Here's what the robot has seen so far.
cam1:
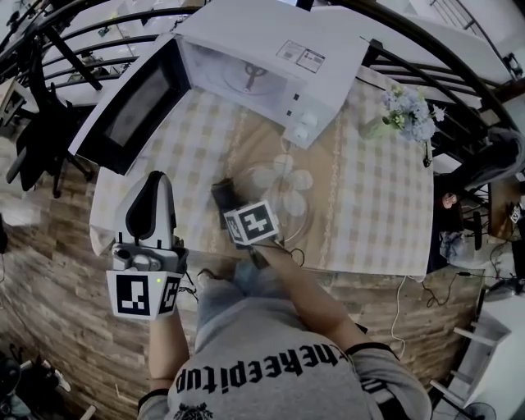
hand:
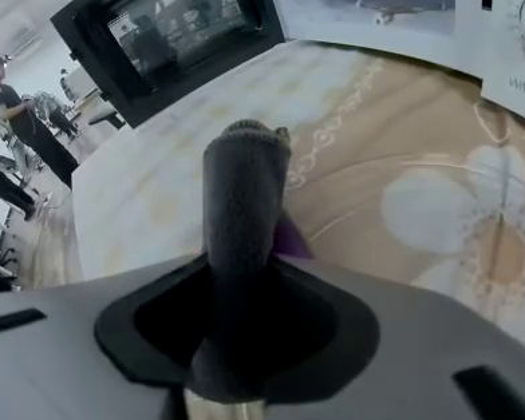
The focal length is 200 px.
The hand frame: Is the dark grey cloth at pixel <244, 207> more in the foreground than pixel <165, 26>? yes
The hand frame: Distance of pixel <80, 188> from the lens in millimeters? about 277mm
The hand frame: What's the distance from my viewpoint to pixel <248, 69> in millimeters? about 299mm
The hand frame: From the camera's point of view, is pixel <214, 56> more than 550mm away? no
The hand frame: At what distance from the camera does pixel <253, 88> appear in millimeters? about 258mm
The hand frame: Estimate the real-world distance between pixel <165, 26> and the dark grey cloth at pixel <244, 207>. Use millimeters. about 355mm
